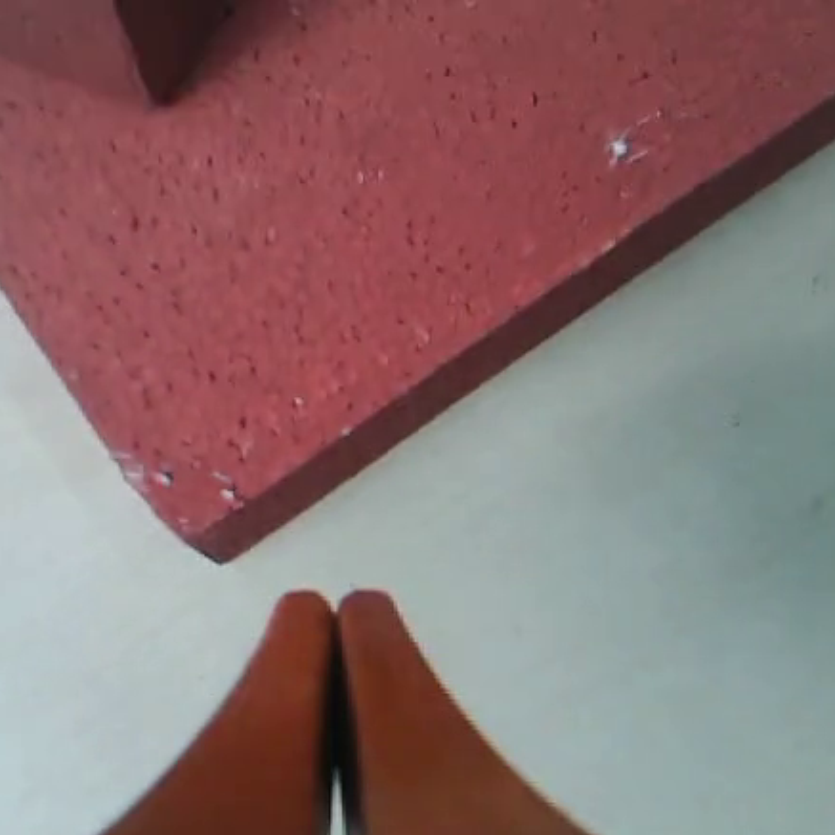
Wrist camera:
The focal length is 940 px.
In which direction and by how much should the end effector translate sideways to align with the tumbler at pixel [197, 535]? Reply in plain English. I can't spot any tumbler.
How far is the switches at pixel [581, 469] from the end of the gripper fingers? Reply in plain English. I don't see the switches anywhere in the frame.
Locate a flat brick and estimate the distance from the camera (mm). [385, 251], 186 mm
